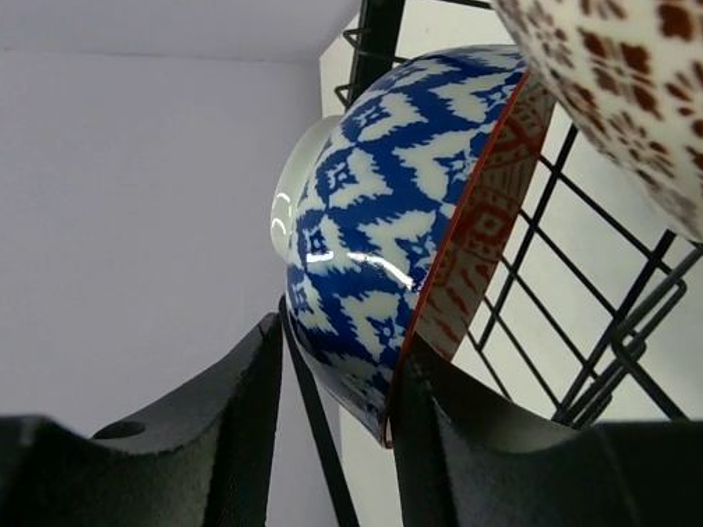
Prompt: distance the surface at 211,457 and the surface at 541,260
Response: 28.0 cm

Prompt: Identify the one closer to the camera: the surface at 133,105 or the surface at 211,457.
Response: The surface at 211,457

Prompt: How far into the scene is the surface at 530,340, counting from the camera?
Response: 32.7 cm

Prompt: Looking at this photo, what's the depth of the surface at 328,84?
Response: 68.6 cm

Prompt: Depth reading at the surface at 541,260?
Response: 31.3 cm

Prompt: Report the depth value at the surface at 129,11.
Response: 57.0 cm

